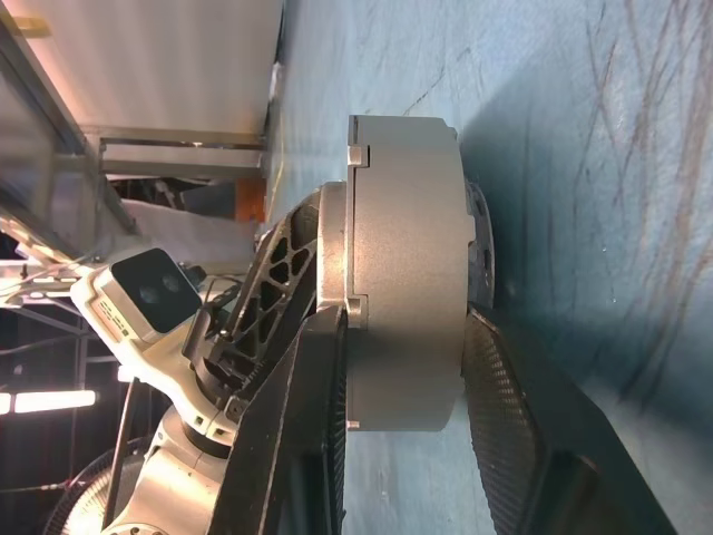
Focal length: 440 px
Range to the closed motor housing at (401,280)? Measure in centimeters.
About 9.1 centimeters.
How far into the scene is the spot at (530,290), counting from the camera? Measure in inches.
About 4.6 inches.
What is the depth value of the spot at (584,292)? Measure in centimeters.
About 9.9 centimeters.
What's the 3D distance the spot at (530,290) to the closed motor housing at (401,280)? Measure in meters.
About 0.046 meters.
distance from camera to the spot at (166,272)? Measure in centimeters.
About 23.1 centimeters.
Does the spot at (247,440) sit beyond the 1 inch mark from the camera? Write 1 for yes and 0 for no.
1
